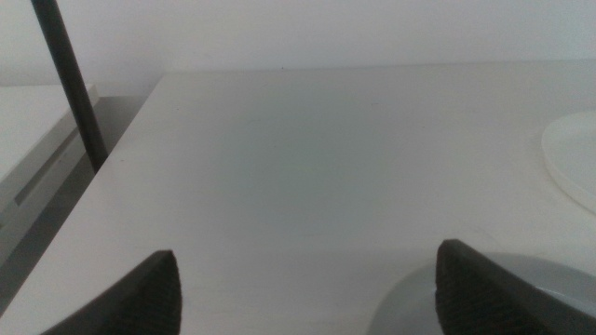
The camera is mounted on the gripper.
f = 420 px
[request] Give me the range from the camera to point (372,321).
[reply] approx. 25.5 cm
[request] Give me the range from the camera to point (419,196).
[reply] approx. 35.9 cm
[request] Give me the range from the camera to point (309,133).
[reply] approx. 46.0 cm
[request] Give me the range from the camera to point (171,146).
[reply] approx. 45.0 cm
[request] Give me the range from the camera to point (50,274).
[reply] approx. 30.2 cm
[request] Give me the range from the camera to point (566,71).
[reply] approx. 57.2 cm
